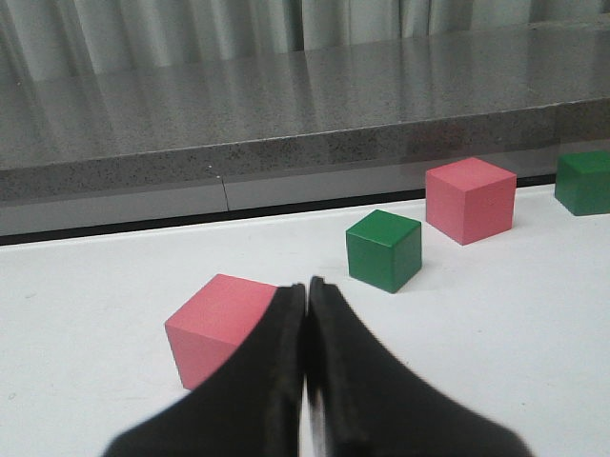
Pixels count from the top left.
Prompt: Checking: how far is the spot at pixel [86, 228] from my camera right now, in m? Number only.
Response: 0.578

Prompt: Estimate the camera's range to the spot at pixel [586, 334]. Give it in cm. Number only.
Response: 34.1

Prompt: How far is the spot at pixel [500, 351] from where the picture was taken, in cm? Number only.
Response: 33.8

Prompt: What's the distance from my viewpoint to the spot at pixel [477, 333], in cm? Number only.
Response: 35.5

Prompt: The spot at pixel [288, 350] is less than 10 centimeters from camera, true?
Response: yes

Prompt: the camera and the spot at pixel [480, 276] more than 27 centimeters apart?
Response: yes

